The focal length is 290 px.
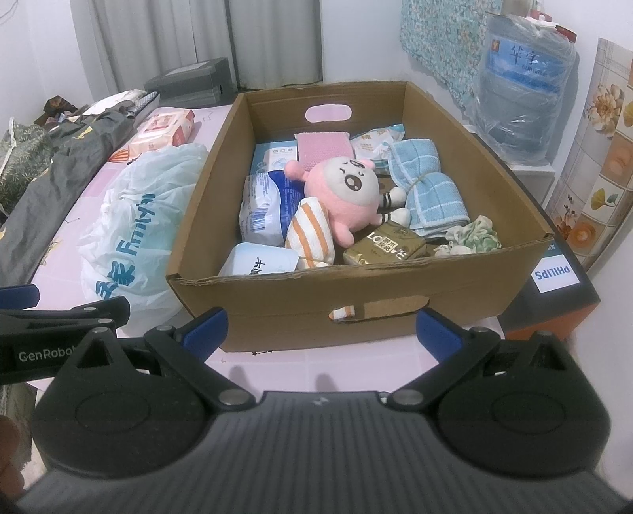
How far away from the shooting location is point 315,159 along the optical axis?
425 mm

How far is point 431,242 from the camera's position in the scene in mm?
310

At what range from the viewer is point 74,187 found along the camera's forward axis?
1.436 feet

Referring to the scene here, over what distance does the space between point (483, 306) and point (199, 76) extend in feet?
6.525

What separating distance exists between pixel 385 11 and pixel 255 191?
6.594 feet

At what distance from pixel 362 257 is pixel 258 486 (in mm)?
268

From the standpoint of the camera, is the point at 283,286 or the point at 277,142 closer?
the point at 283,286

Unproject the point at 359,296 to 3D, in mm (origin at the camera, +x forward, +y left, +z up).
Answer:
(194, -23, -35)

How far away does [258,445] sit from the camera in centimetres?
4.2

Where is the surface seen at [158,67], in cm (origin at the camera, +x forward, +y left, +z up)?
(197.7, 147.5, 156.6)

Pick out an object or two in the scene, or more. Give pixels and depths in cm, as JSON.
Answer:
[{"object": "green-and-white scrunchie", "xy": [472, 235], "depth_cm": 24.8}, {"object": "blue checked towel", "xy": [429, 189], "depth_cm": 33.4}, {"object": "striped orange-and-white cloth", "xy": [310, 233], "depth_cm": 27.6}, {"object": "gold packet", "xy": [383, 247], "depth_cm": 30.1}, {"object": "pink plush toy", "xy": [348, 193], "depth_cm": 30.9}]

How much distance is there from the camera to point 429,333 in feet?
0.362

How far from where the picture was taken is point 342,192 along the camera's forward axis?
0.308 metres

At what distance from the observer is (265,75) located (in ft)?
7.073

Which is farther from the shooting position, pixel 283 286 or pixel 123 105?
pixel 123 105

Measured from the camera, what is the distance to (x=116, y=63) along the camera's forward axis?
187.7cm

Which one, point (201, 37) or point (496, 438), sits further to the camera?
point (201, 37)

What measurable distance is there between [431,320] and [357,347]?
0.161 meters
